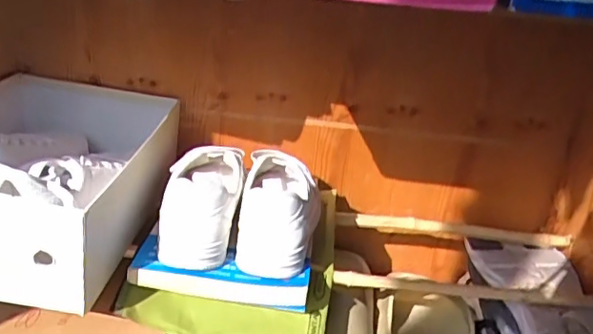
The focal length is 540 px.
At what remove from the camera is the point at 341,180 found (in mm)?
704

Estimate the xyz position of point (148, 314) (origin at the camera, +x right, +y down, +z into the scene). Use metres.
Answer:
(-0.136, 0.135, 0.494)

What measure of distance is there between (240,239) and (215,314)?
72 millimetres

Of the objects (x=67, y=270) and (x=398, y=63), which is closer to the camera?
(x=67, y=270)

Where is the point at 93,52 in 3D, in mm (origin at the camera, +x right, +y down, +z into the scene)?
(-209, -118, 556)

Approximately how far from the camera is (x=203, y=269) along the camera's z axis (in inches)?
18.94

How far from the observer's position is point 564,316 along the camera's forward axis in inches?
21.55

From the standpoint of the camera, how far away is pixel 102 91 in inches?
24.27

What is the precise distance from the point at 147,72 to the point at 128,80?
4.2 centimetres

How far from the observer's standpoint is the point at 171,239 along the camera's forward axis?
0.481 m

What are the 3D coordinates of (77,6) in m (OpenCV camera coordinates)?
(-0.189, -0.139, 0.466)

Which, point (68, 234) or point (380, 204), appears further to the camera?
point (380, 204)

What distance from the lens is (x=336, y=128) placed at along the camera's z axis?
671 mm

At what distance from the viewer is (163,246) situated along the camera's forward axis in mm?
483

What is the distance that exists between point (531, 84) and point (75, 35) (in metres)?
0.529

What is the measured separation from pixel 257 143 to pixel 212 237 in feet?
0.746

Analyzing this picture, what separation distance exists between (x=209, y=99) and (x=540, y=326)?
43.3 cm

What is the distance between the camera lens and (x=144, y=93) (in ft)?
2.058

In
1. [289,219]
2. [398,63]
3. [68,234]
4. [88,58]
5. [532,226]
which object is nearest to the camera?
[68,234]

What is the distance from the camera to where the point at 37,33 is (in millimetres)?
558

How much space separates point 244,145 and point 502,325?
14.25 inches

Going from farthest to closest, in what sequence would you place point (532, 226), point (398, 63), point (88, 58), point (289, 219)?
point (532, 226)
point (398, 63)
point (88, 58)
point (289, 219)

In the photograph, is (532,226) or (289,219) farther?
(532,226)
